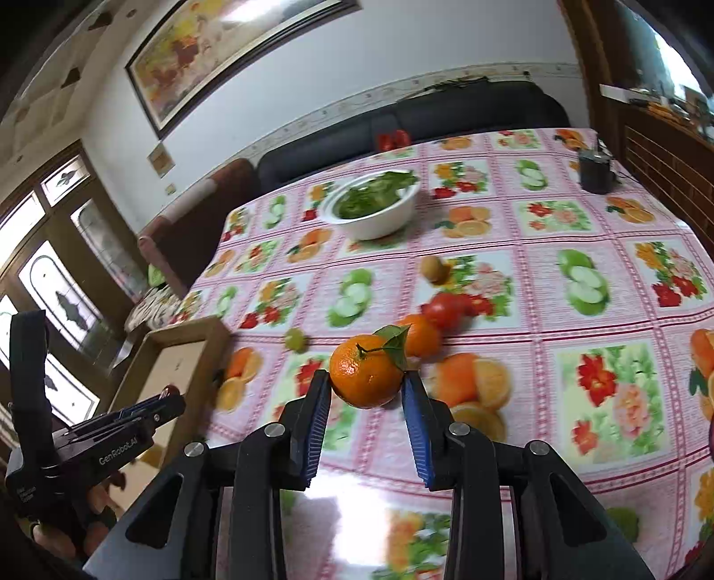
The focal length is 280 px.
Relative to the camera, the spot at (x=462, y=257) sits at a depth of 28 centimetres.
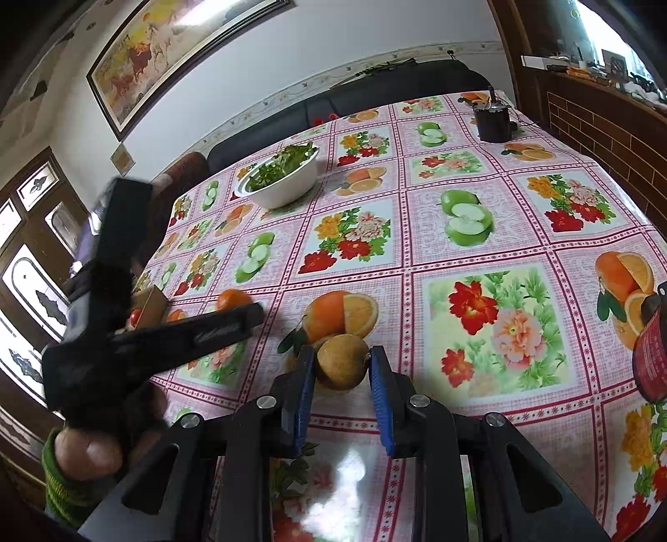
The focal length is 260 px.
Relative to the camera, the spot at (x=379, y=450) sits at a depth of 12 centimetres.
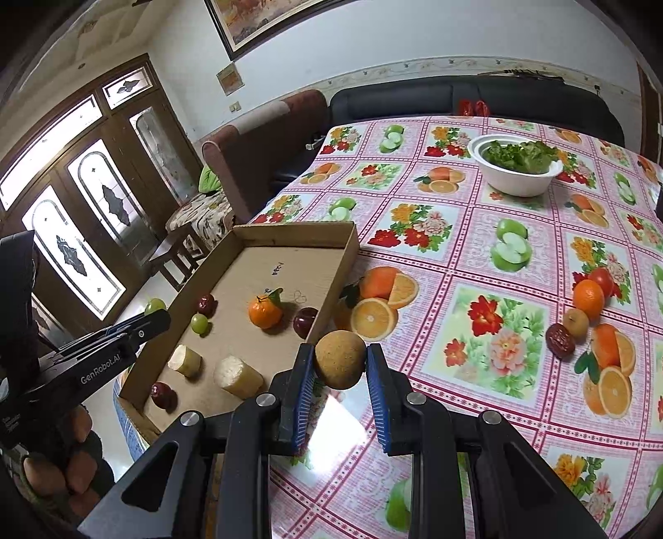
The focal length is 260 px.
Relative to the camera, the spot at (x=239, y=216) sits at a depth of 145 centimetres.
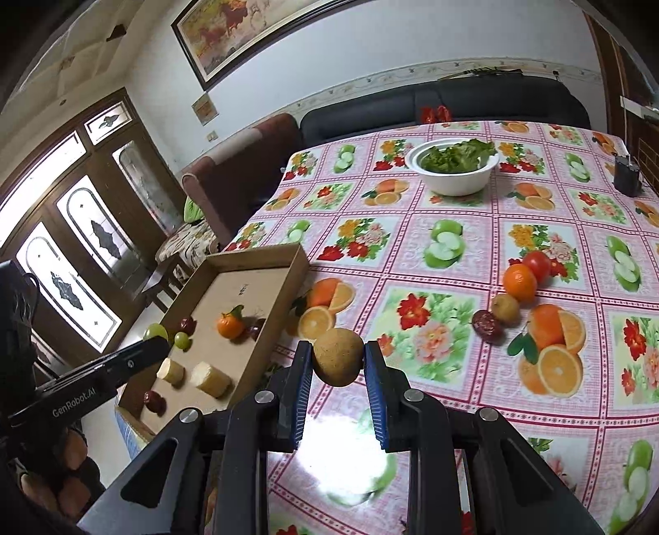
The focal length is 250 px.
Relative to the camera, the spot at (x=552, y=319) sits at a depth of 17 centimetres.
